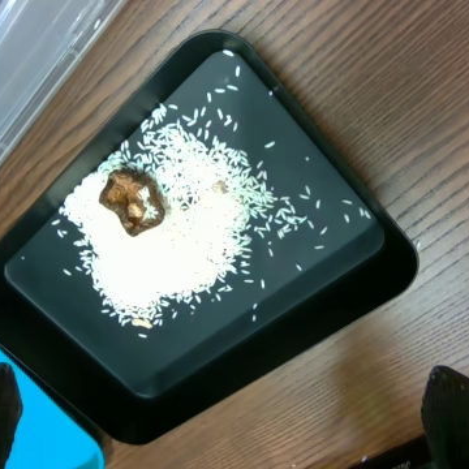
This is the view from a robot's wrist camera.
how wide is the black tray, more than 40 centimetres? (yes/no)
No.
